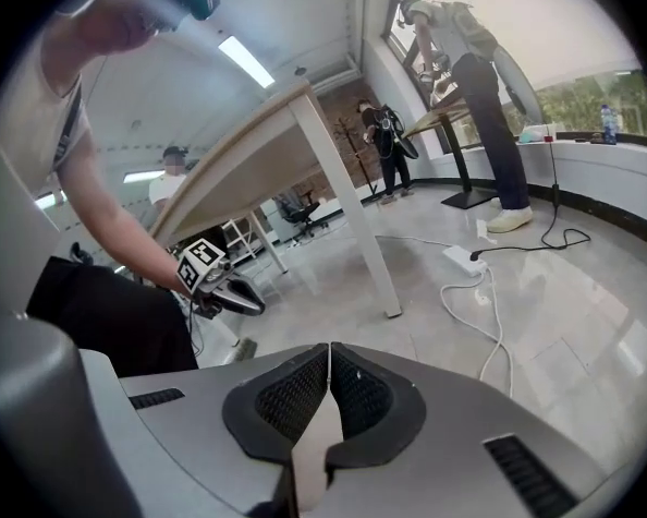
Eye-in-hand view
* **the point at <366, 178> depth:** 2.9 metres
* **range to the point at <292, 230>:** 3.1 metres
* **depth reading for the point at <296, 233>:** 3.1 metres
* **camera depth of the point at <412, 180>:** 2.8 metres
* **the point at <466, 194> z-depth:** 1.1 metres
